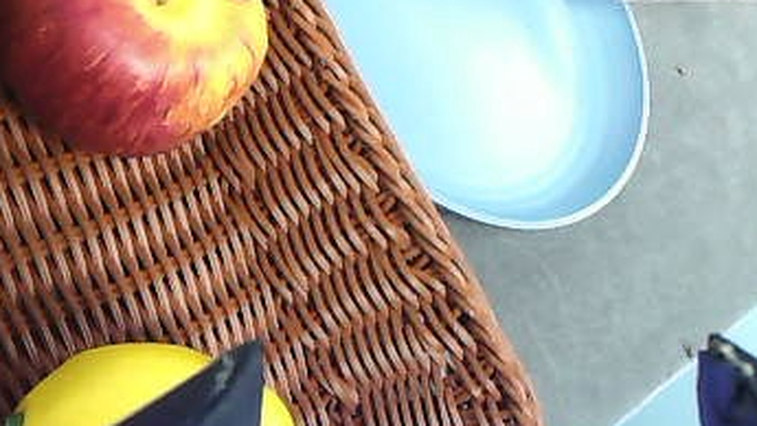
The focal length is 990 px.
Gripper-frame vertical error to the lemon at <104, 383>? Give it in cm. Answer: 7.1 centimetres down.
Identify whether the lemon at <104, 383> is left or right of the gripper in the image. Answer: Left.
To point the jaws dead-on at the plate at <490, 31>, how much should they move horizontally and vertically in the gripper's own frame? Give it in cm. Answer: 0.3 centimetres right; 3.2 centimetres down.
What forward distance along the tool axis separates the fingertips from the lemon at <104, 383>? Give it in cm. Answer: Approx. 11.0 centimetres.
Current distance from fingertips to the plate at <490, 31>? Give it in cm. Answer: Approx. 35.3 centimetres.
